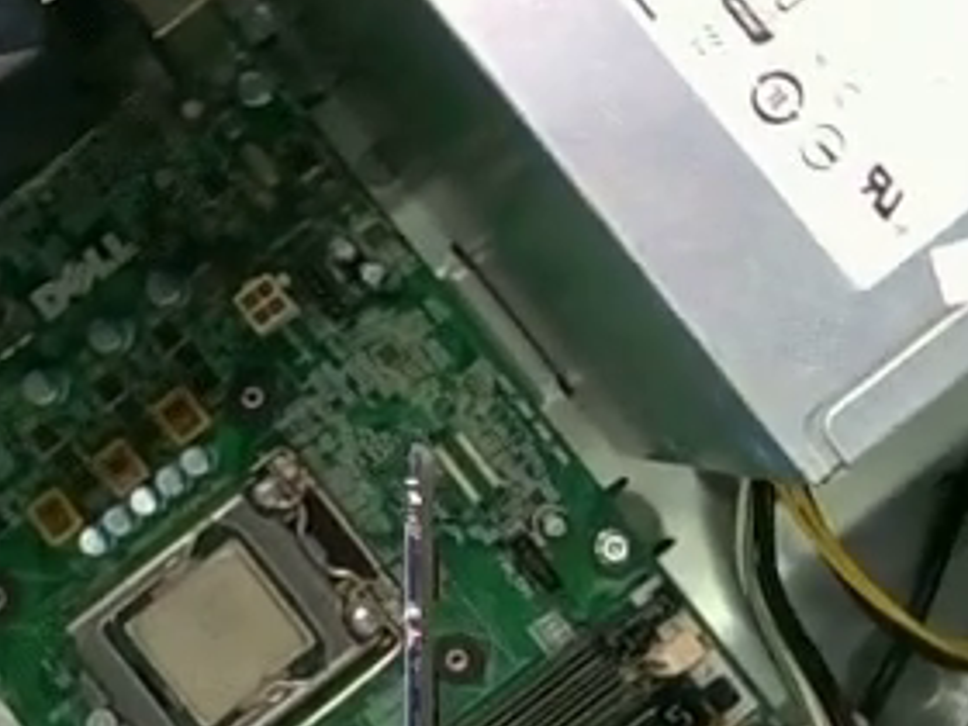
Width across the processor socket, please. No need to be exact.
Approximately 65 millimetres.

